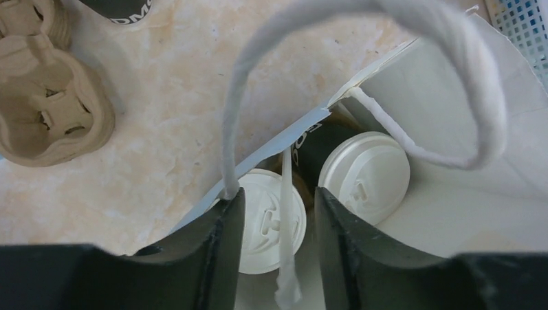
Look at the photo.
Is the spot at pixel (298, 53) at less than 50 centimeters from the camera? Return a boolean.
True

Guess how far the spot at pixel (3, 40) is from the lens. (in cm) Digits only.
28.9

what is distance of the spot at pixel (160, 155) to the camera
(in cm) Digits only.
37.1

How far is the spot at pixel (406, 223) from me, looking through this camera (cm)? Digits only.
24.3

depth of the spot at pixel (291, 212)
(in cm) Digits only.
25.2

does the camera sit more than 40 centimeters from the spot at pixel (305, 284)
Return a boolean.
False

